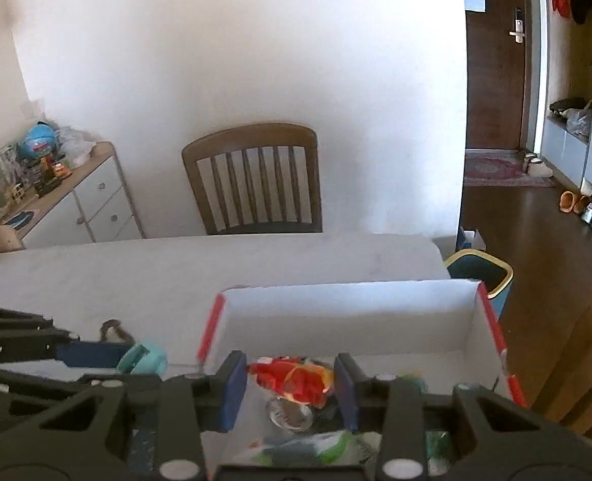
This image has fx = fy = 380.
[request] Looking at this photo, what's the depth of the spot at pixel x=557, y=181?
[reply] Roughly 2.290 m.
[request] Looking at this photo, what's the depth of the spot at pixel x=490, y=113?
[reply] Roughly 2.627 m.
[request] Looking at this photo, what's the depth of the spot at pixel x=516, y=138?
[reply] Roughly 2.709 m.
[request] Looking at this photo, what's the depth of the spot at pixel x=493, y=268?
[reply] Roughly 1.220 m.
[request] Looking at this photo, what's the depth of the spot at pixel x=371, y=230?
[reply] Roughly 1.479 m.
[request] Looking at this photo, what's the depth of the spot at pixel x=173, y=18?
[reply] Roughly 1.070 m.
